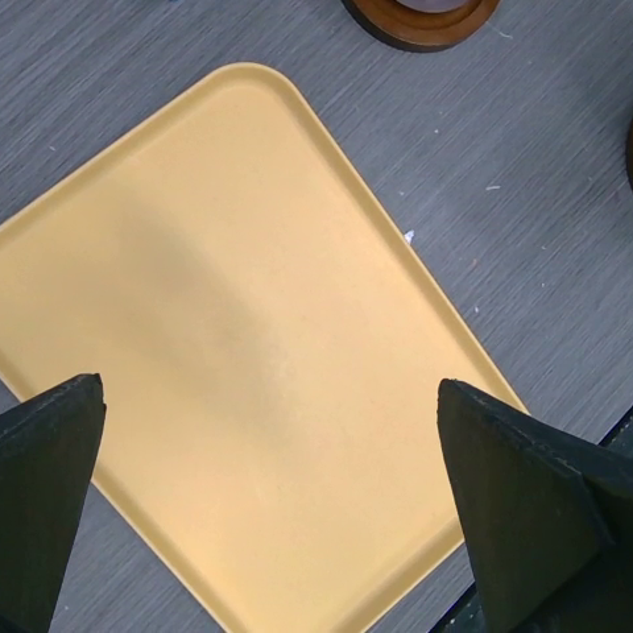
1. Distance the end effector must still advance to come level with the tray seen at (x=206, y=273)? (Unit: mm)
146
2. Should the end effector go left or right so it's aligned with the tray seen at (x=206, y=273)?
left
